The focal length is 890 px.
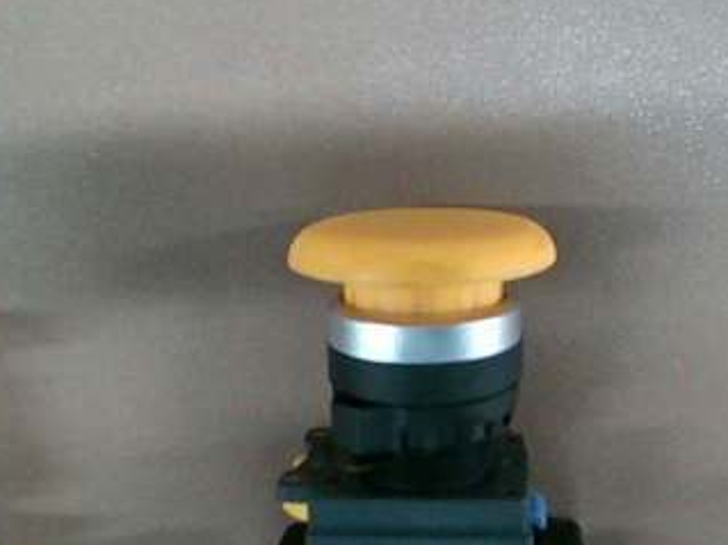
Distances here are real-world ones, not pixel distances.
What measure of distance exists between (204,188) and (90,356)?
0.036 meters

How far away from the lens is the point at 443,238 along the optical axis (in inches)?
5.03

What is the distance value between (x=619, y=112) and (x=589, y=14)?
17 mm

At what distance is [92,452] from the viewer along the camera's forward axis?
16.4 cm

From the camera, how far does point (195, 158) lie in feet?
0.505

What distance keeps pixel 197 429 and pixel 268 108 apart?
58 millimetres

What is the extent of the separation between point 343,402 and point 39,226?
0.064 m

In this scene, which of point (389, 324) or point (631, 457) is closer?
point (389, 324)

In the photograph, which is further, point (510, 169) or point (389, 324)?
point (510, 169)

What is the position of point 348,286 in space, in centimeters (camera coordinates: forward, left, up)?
(13.2, 0.2, -0.2)

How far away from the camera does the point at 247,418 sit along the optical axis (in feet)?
0.524

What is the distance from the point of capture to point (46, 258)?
0.160m

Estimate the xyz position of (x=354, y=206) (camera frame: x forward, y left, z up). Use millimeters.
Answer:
(152, 1, 11)

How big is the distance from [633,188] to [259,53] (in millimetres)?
67

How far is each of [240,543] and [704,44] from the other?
119 mm

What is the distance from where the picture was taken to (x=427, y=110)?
14.7cm

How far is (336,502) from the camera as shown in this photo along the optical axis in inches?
5.13

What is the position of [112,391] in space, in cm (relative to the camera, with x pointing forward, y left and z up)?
(16.2, 4.3, -2.1)

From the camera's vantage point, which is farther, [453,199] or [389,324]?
[453,199]

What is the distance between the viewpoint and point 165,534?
165mm

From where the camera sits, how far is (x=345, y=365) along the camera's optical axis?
0.431ft
